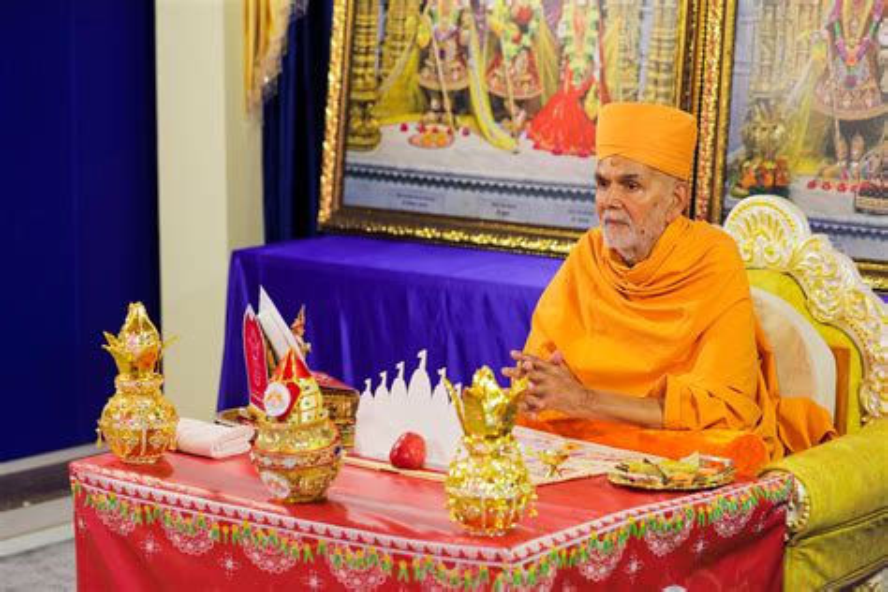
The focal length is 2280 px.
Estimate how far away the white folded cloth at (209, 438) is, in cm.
451.8
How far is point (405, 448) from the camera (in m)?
4.376
